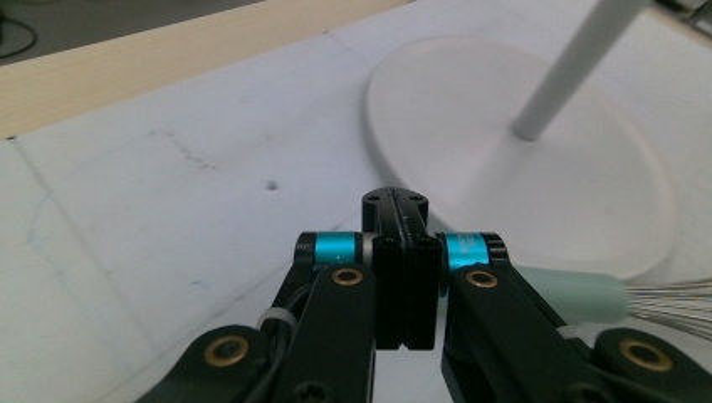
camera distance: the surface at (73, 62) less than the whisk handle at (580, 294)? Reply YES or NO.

NO

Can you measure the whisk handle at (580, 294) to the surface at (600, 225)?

Looks like 5.3 cm.

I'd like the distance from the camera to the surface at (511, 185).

Approximately 20.6 cm.

